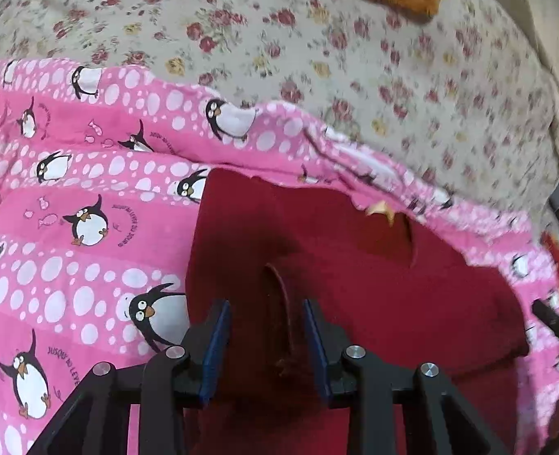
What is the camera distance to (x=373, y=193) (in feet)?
0.98

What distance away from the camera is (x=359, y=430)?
0.153ft

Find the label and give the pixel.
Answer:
(380, 210)

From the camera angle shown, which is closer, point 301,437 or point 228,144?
point 301,437

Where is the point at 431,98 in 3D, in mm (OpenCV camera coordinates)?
(242, -205, 308)

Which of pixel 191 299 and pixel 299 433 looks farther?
pixel 191 299

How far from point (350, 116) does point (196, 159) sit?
0.610 ft

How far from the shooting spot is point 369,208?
27.4 centimetres

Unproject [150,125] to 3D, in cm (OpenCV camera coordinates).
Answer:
(-13.7, -11.1, 23.0)

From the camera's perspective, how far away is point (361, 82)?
277mm

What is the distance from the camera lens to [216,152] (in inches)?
9.85

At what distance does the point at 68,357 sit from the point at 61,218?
12.5 cm

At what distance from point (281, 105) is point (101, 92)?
20.7cm

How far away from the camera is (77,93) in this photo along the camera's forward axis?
0.630ft

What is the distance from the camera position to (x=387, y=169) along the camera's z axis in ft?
0.91

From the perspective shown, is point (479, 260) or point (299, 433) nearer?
point (299, 433)

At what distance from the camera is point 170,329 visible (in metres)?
0.14

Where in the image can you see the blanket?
(43, 231)

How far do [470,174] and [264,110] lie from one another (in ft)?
1.17
